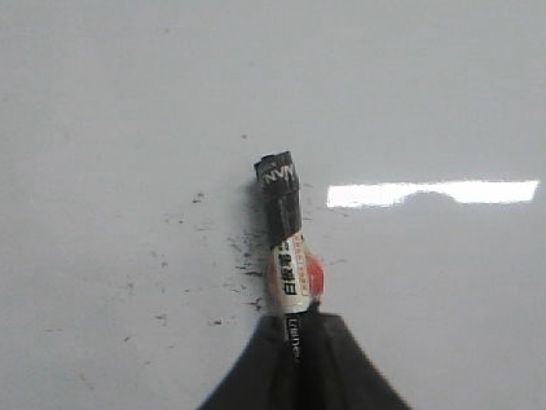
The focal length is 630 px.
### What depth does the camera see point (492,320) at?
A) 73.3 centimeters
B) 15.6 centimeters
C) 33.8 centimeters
C

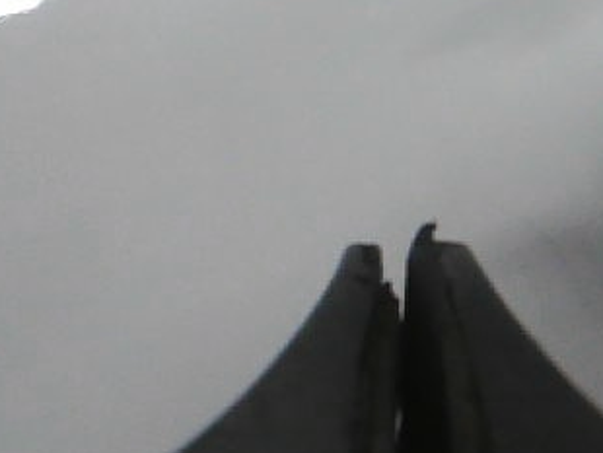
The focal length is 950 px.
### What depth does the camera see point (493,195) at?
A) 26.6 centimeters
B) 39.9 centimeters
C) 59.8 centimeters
B

